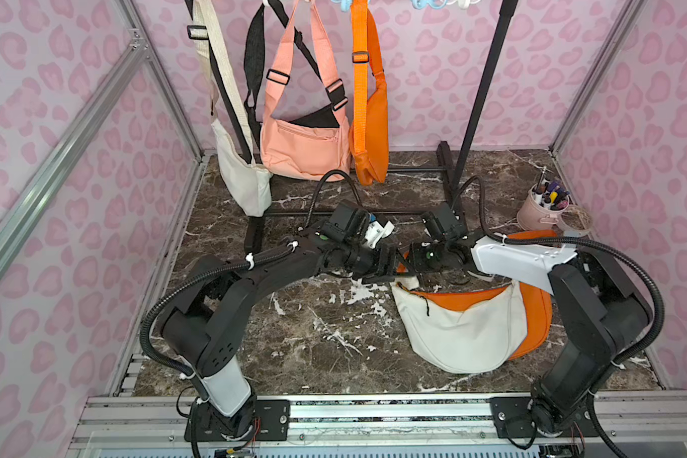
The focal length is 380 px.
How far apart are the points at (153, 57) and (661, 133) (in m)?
1.24
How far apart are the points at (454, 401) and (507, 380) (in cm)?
12.4
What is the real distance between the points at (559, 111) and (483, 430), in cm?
90.0
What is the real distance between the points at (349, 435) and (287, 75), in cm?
72.4
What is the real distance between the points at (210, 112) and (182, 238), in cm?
37.7
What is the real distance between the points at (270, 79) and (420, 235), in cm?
56.0
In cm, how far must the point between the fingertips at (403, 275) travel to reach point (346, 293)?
17.1
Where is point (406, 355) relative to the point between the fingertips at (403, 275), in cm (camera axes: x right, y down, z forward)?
0.7, 17.6, 0.2
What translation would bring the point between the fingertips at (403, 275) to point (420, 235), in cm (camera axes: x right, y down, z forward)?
7.1, -6.2, 19.7
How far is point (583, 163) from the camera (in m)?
1.15
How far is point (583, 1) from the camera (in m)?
0.91
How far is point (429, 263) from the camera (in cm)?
83.8
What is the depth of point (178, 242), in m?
1.03
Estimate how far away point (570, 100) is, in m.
1.13
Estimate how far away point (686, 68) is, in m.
0.79
